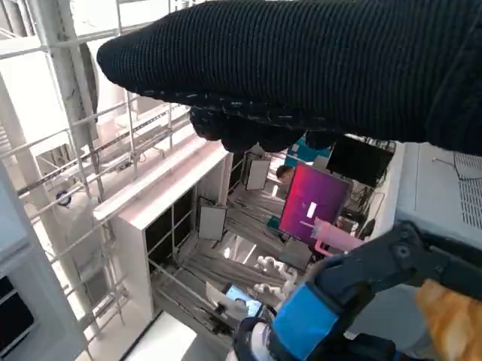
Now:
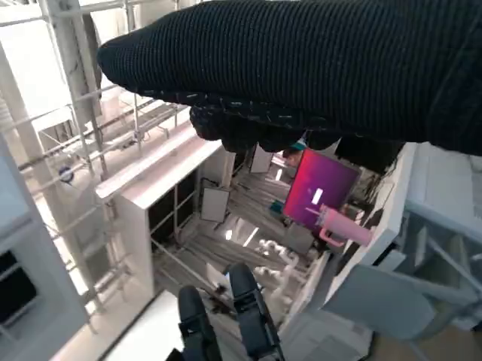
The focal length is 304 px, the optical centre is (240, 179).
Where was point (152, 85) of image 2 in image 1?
on the gripper
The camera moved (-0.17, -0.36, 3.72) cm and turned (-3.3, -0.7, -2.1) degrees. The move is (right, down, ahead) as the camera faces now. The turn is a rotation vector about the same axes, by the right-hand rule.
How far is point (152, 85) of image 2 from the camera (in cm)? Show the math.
In image 1: it moves with the camera, so can't triangulate
Estimated depth ≈ 7.9 cm
